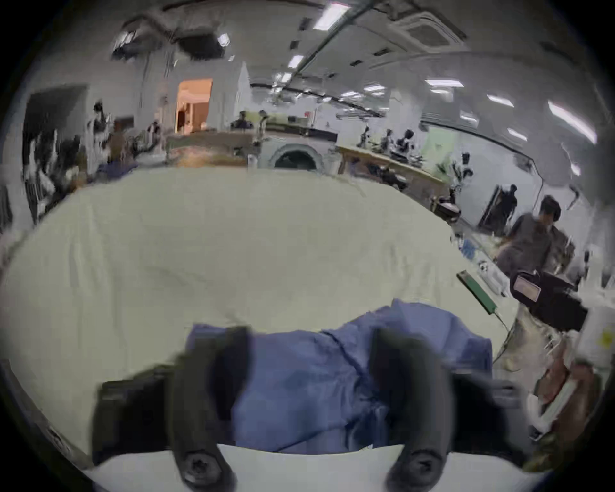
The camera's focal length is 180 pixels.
Input: How far apart are pixel <258, 237> and pixel <169, 186> in real space, point to point? Use centimeters. Say it as you would aloud.
Output: Forty-two centimetres.
Input: Estimate depth: pixel <169, 186>. Use centimeters. Say it as you would aloud.
Output: Forty-eight centimetres.
Input: Tell me how far into the scene pixel <361, 211> sits, measured from the camera. Use centimeters. Say it as you would aloud.
Output: Sixty-four centimetres.
Input: What's the straight distance from pixel <361, 211> over to pixel <365, 159>? Use centimeters. Say it as you would aloud.
Output: One hundred two centimetres.
Input: Compute the depth of pixel <365, 159> in camera coordinates. Use centimeters. Say it as you would aloud.
Output: One hundred forty centimetres.
